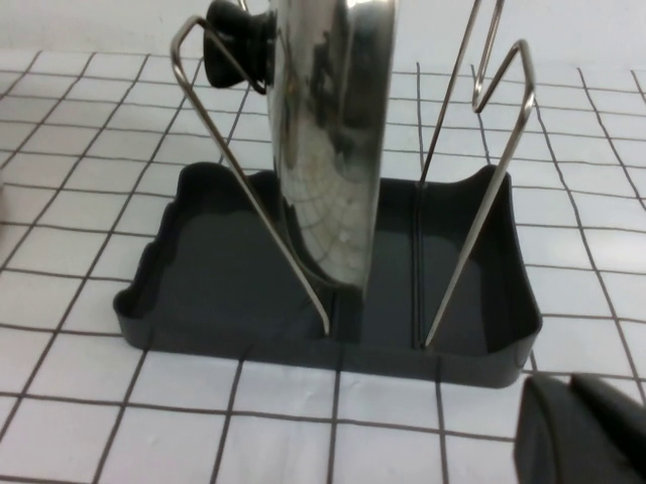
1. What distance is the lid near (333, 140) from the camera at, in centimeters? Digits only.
19.6
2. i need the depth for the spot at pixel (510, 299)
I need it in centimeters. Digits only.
33.4
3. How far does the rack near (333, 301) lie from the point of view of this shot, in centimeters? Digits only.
34.6
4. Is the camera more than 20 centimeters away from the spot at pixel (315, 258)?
yes
